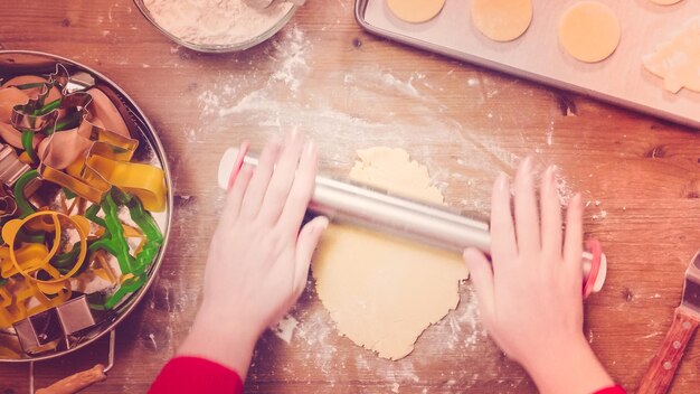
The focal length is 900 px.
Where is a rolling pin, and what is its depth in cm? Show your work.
Location: (409, 218)
Endpoints: (221, 168), (604, 272)
Apparent size = √((604 − 221)² + (272 − 168)²) = 397 px
Real size ≈ 40.5 cm
Distance = focal length × real size ÷ apparent size = 900 × 40.5 ÷ 397 = 91.8 cm
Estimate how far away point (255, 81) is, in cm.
97.7
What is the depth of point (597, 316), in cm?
95.3
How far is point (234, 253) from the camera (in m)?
0.914
